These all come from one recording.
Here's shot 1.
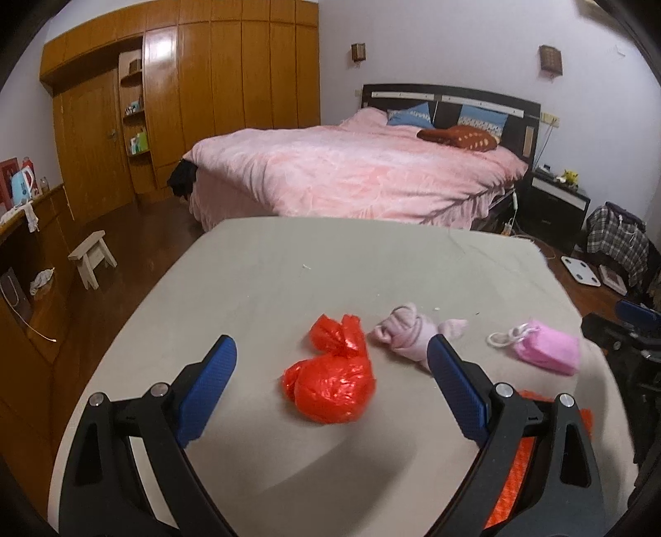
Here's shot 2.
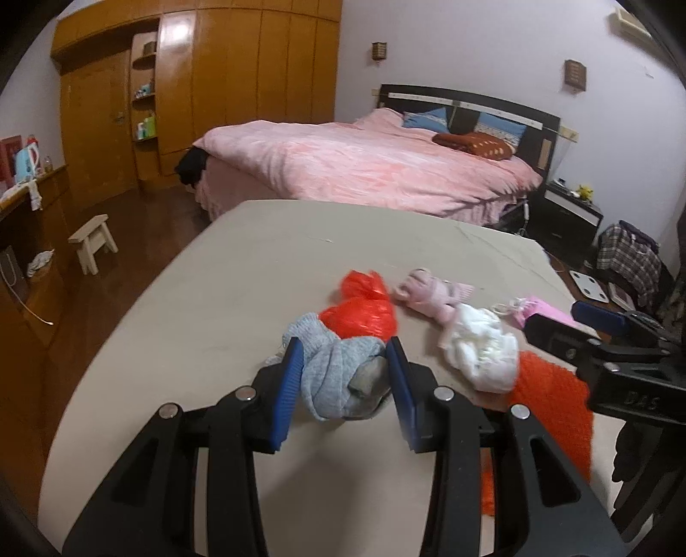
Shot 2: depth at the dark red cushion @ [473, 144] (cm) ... 131.6
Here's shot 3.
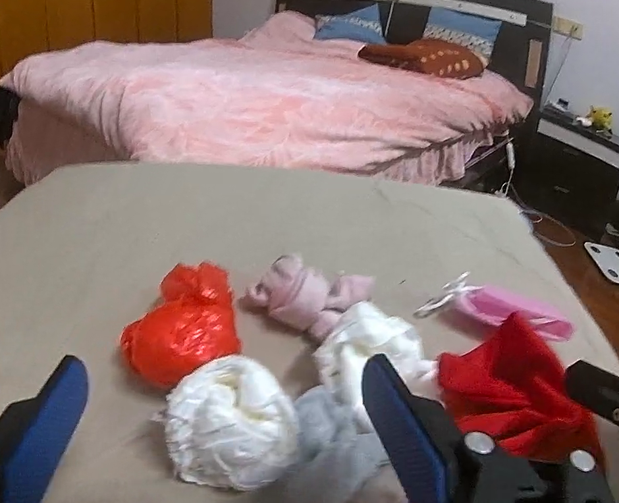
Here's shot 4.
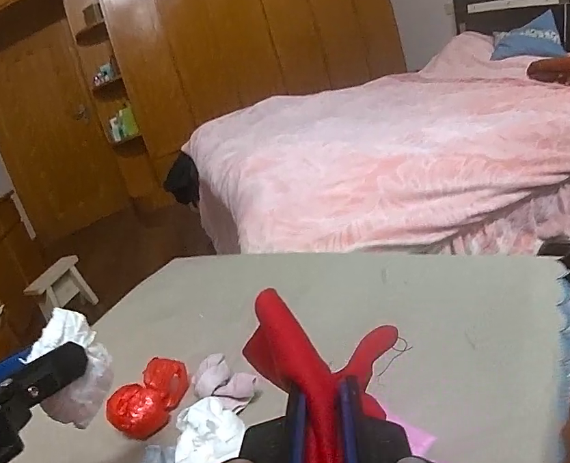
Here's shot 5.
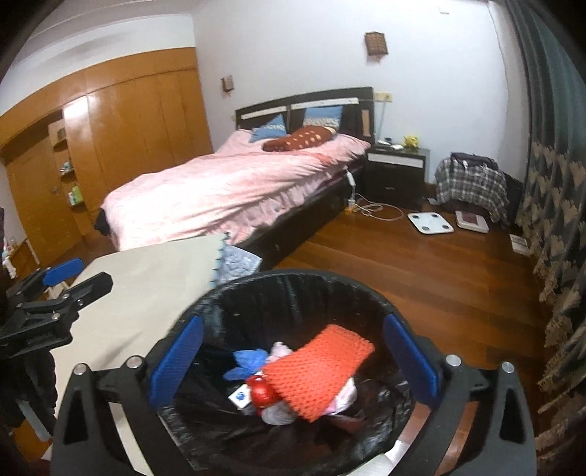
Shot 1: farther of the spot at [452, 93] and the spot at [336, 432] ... spot at [452, 93]
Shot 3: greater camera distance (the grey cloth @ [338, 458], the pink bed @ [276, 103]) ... pink bed
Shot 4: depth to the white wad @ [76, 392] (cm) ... 17.4
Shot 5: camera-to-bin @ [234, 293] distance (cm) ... 37.2
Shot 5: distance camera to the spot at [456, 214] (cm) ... 141.0
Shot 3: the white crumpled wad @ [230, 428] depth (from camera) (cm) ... 13.2
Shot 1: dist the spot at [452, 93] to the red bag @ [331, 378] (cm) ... 253.3
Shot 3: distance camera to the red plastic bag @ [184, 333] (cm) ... 17.7
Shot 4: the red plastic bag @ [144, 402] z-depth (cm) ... 32.6
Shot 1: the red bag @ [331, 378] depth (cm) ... 14.1
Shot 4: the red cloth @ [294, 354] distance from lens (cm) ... 11.9
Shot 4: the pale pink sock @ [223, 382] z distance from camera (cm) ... 32.9
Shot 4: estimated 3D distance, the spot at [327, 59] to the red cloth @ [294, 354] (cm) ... 350.8
